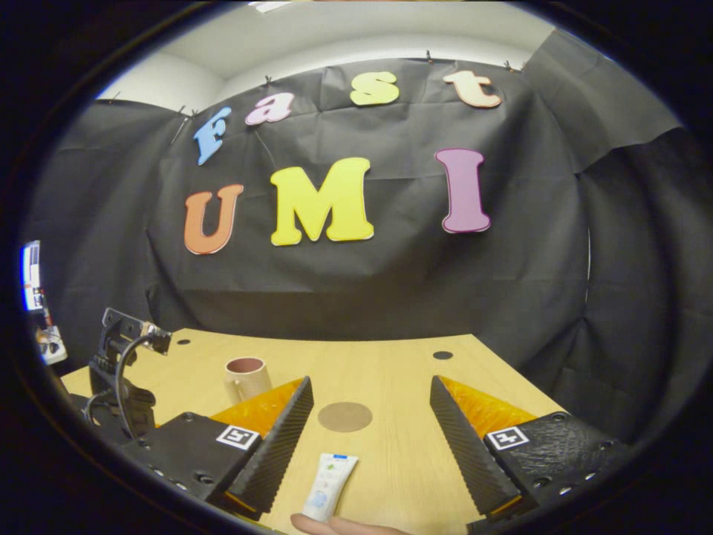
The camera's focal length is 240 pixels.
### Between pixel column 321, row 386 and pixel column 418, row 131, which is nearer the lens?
Pixel column 321, row 386 is nearer the lens.

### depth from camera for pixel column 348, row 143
It's roughly 72.2 centimetres from the lens.

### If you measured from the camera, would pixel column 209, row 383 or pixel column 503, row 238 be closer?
Pixel column 209, row 383 is closest.

